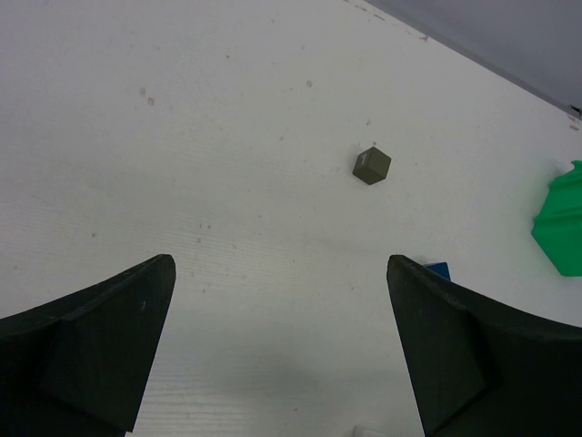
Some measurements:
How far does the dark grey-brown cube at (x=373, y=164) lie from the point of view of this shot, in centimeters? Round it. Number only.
40

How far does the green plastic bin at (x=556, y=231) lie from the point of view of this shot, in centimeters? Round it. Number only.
54

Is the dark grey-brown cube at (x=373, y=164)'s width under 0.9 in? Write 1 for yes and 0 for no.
0

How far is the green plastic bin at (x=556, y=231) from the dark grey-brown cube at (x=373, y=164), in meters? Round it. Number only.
0.35

